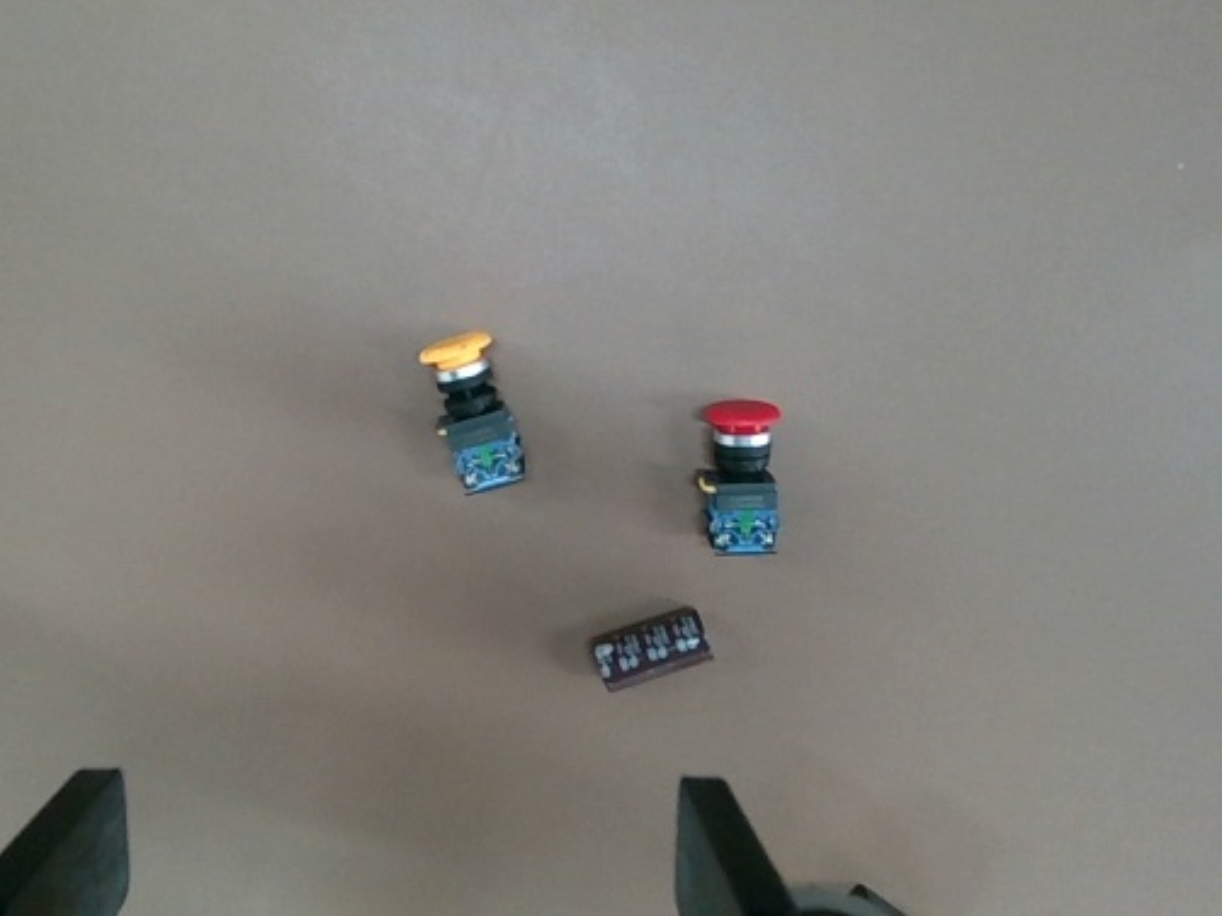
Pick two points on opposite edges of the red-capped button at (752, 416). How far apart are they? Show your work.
Real span ≈ 3.9 cm
Edges: (703, 416), (781, 416)
Span in the image = 781 − 703 = 78 px
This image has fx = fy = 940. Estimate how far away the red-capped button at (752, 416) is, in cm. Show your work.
Distance = focal length × real span / span in the image = 940 × 3.9 / 78 = 47.0 cm
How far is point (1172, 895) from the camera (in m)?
0.553
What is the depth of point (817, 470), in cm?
51.2
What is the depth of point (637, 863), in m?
0.569
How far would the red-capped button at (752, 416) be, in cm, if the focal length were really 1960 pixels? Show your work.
Distance = focal length × real span / span in the image = 1960 × 3.9 / 78 = 98.0 cm
